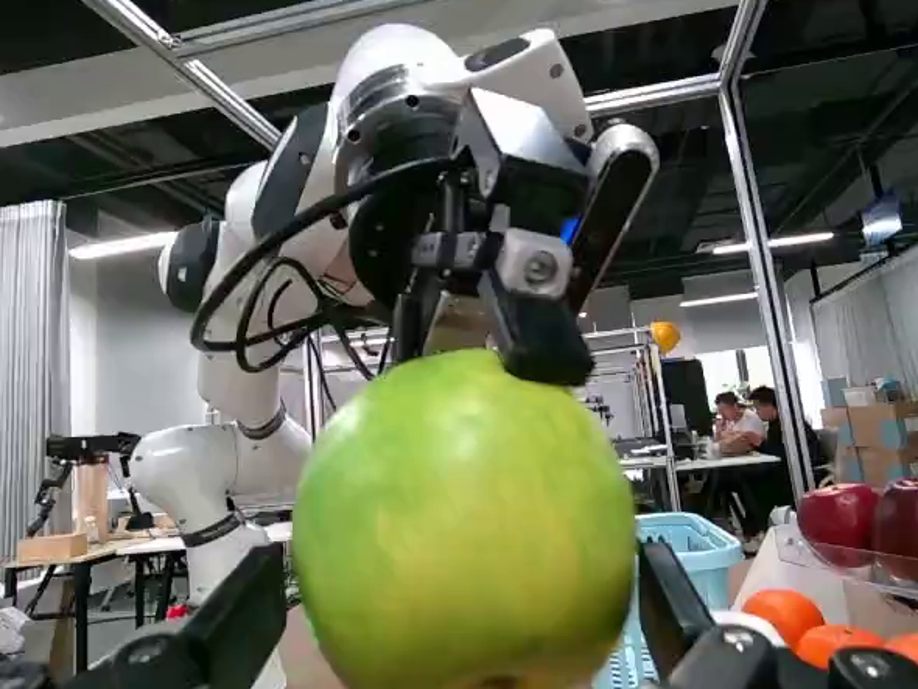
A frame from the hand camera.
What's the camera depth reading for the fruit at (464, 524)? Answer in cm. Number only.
10.6
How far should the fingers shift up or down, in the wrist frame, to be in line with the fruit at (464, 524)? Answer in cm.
up: 2.7
